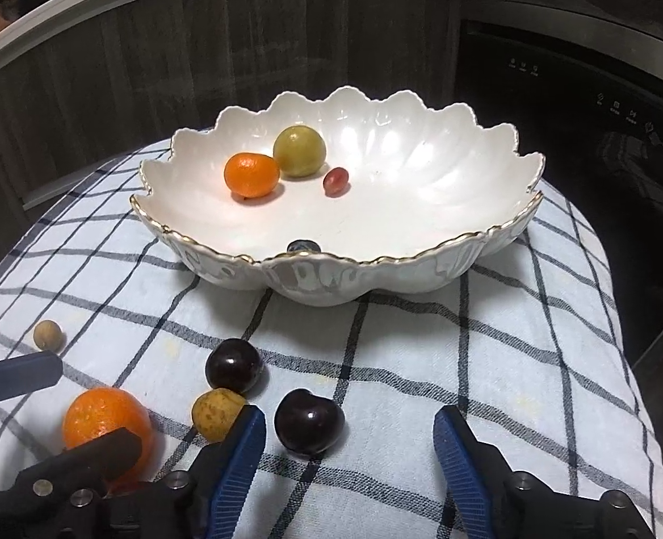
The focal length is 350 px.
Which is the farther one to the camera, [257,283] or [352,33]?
[352,33]

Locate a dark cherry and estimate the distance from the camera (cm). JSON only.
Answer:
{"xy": [310, 423], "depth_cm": 12.6}

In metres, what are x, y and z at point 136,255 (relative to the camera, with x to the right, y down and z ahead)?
(-0.157, -0.016, 0.251)

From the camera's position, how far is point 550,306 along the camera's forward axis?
187 mm

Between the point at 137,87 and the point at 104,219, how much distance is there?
0.40 metres

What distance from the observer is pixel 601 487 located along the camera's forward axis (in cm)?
9.9

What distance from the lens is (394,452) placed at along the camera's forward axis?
0.431 ft

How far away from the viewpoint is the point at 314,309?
200 millimetres

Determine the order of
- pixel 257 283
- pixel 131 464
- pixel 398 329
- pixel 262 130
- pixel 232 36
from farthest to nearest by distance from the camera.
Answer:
pixel 232 36 > pixel 262 130 > pixel 398 329 > pixel 257 283 > pixel 131 464

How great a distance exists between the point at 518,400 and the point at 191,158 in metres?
0.29

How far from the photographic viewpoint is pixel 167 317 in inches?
7.92

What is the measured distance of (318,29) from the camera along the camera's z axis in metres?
0.55

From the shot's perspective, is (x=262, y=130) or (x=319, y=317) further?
(x=262, y=130)

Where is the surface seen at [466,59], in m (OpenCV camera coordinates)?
(0.256, -0.429, 0.571)

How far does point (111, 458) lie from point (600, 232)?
0.55 meters

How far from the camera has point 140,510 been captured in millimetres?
59

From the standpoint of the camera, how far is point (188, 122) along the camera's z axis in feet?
2.00

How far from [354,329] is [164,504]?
0.14m
